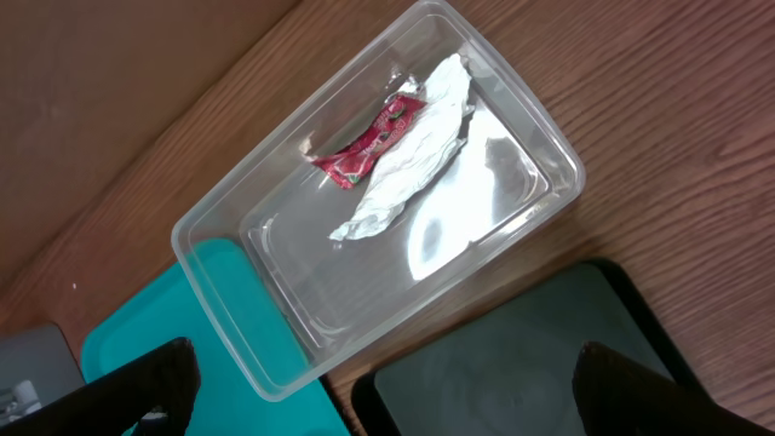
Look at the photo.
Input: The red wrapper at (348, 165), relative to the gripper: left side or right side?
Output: left
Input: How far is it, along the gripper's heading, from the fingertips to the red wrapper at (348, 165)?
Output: 0.302m
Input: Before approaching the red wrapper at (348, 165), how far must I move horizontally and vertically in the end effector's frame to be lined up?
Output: left: 0.037m, down: 0.044m
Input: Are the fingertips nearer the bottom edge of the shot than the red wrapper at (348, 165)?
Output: yes
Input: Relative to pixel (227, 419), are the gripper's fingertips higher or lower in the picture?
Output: higher
